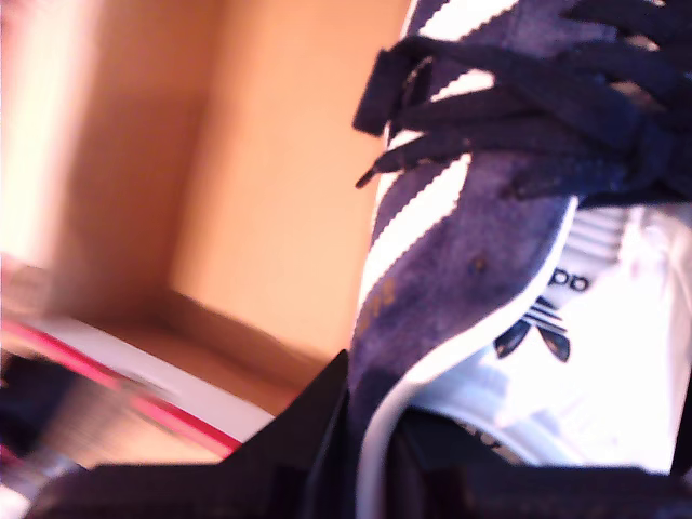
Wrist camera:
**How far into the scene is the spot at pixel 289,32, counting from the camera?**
36.8 centimeters

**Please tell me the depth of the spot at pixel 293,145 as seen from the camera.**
35.8 centimeters

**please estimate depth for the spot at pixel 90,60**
31.4 centimeters

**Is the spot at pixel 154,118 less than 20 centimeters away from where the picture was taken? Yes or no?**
no

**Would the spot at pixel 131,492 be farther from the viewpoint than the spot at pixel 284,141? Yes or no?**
no

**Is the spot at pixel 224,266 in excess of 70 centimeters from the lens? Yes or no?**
no

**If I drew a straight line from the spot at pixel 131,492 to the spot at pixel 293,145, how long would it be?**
32.4 centimeters

